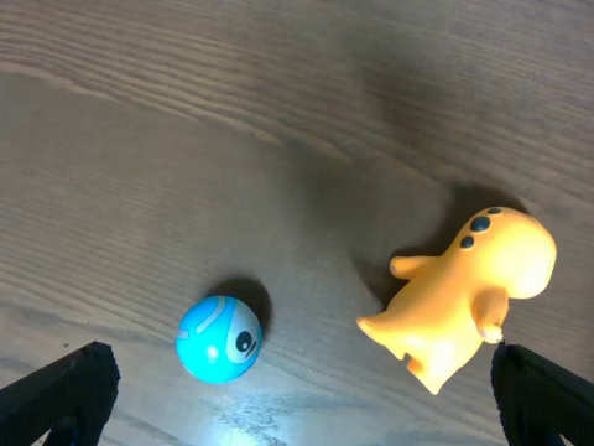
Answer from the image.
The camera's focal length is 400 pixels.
1. Please tell me the depth of the blue ball near (x=220, y=337) as seen from the camera. Reply in plain English.
Somewhere near 26.1 cm.
2. Compare the depth of the surface at (x=540, y=130) and the yellow dinosaur toy near (x=464, y=295); which is closer to the camera? Reply in plain English.
Looks like the yellow dinosaur toy near (x=464, y=295).
3. How much distance lies between the surface at (x=489, y=273) and the yellow dinosaur toy near (x=464, y=295), point to point? Reply in plain English.
Somewhere around 2.2 cm.
4. For this image, determine the depth of the surface at (x=31, y=162). Reply in plain English.
Maybe 35.3 cm.
5. Given the surface at (x=498, y=238) and the surface at (x=55, y=419), return the one closer to the camera. Reply in plain English.
The surface at (x=55, y=419), it seems.
6. Of the surface at (x=353, y=218) and the surface at (x=489, y=273), which has the smaller depth? Reply in plain English.
The surface at (x=489, y=273) is in front.
